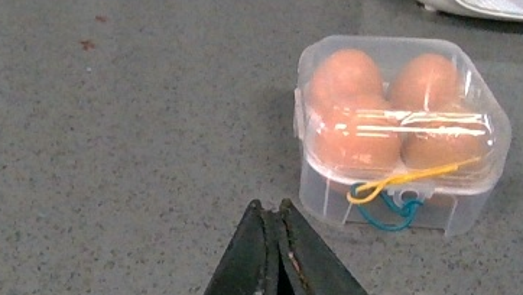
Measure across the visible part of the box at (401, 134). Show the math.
Actual size ≈ 10.2 cm
Edges: (295, 130), (508, 140)
Size in the image = √((508 − 295)² + (140 − 130)²) = 213 px
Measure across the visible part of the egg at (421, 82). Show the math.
Actual size ≈ 3.6 cm
Edges: (392, 82), (458, 82)
Size in the image = 458 − 392 = 66 px
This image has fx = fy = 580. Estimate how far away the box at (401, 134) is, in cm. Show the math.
Depth = focal length × actual size ÷ size in the image = 580 × 10.2 ÷ 213 = 27.8 cm
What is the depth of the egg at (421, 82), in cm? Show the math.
Depth = focal length × actual size ÷ size in the image = 580 × 3.6 ÷ 66 = 31.6 cm
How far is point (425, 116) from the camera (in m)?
0.272
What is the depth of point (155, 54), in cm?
44.4
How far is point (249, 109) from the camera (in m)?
0.384
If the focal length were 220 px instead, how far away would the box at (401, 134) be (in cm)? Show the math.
Depth = focal length × actual size ÷ size in the image = 220 × 10.2 ÷ 213 = 10.5 cm
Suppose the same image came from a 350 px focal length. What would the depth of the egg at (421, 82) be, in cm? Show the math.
Depth = focal length × actual size ÷ size in the image = 350 × 3.6 ÷ 66 = 19.1 cm
